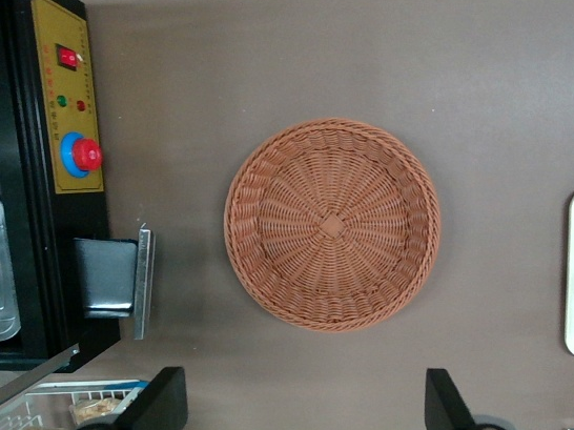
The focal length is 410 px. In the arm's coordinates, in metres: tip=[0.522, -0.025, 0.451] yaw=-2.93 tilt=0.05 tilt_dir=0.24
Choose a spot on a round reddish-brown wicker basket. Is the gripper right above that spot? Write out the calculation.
Round reddish-brown wicker basket: at (333, 224)
Spot straight below the gripper: (345, 230)
Offset right in the picture ≈ -0.017 m
Offset up in the picture ≈ 0.009 m
Picture right, in the arm's axes = (cos(yaw), sin(yaw)) = (cos(-2.93), sin(-2.93)) = (-0.978, -0.210)
Picture up, in the arm's axes = (-sin(yaw), cos(yaw)) = (0.210, -0.978)
Move = offset right × picture right + offset up × picture up = -0.017 × (-0.978, -0.210) + 0.009 × (0.210, -0.978) = (0.019, -0.005) m
New position = tip + move = (0.522, -0.025) + (0.019, -0.005) = (0.541, -0.030) m
Distance to move = √(0.019² + (-0.005)²) = 0.01965 m
Lined up (within 0.02 m)? 0.01965 < 0.02, so yes
